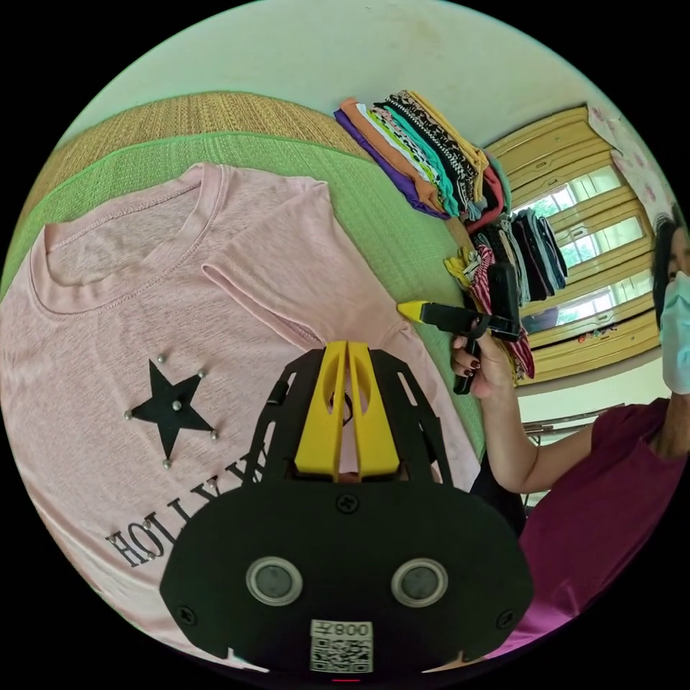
> Quick one: depth of the surface at (211, 192)? Round it.
From the look of it, the surface at (211, 192) is 19 centimetres from the camera.
> At what distance from the camera does the surface at (172, 416) appear? Round it.
Relative to the camera, the surface at (172, 416) sits at a depth of 14 centimetres.
> How do the surface at (474, 305) and the surface at (210, 210) compare, which is closer to the camera?
Comparing the surface at (474, 305) and the surface at (210, 210), the smaller distance from the camera belongs to the surface at (210, 210).
> How far is the surface at (342, 194) beyond the surface at (215, 195) as seen from the camera? Round it.
The depth of the surface at (342, 194) minus the depth of the surface at (215, 195) comes out to 16 centimetres.
> Report the depth value at the surface at (375, 185). Round it.
Seen from the camera, the surface at (375, 185) lies at a depth of 45 centimetres.
